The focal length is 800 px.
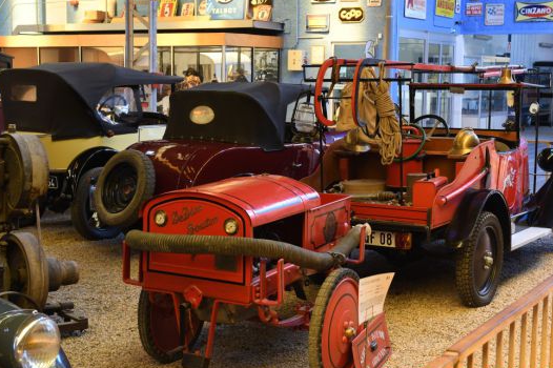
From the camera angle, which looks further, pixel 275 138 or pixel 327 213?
pixel 275 138

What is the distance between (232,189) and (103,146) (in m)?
4.86

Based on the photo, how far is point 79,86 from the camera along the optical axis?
894 centimetres

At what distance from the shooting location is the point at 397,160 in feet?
22.6

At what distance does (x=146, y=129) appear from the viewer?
9.89 meters

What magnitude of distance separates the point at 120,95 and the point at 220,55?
26.4 feet

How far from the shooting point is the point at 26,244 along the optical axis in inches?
209

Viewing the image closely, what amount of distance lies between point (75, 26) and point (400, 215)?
644 inches

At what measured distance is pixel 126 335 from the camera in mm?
5586

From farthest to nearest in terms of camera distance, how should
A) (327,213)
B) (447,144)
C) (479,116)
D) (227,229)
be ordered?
(479,116)
(447,144)
(327,213)
(227,229)

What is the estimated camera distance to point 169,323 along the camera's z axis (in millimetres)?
5097

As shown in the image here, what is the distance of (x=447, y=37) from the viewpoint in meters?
19.2

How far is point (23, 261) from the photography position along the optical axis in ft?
17.6

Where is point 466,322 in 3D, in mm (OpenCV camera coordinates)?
(1406, 1025, 5911)

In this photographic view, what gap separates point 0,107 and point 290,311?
6078mm

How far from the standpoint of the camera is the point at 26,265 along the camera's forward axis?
17.2 ft

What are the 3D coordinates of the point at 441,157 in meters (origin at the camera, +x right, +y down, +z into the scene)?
(1.48, -0.24, 7.17)

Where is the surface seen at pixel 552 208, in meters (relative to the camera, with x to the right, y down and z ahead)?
(2.66, 0.24, 7.70)

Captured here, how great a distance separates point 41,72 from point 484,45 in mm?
16484

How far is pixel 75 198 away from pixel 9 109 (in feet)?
5.28

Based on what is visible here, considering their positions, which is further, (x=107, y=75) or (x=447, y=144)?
(x=107, y=75)

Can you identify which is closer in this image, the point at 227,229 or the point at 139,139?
the point at 227,229

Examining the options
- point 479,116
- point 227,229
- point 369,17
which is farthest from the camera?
point 479,116
